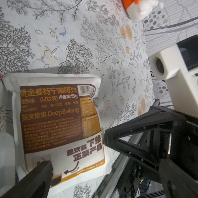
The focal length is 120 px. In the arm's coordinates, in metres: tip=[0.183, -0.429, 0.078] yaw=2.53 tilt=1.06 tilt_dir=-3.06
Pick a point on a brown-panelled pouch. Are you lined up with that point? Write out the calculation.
Brown-panelled pouch: pixel (60, 119)
Going straight down, the gripper lands at: (74, 155)
Error right in the image ≈ -0.015 m
Error up in the image ≈ 0.033 m
Image right, in the arm's axes = (cos(yaw), sin(yaw)) = (cos(2.53), sin(2.53)) = (-0.819, 0.574)
Image up, in the arm's axes = (-sin(yaw), cos(yaw)) = (-0.574, -0.819)
Move = error right × image right + error up × image up = -0.015 × (-0.819, 0.574) + 0.033 × (-0.574, -0.819) = (-0.007, -0.036) m
Goal = tip + move = (0.183, -0.429) + (-0.007, -0.036) = (0.176, -0.465) m
Distance to move = √((-0.007)² + (-0.036)²) = 0.037 m
Lined up (within 0.02 m)? 0.037 ≥ 0.02, so no
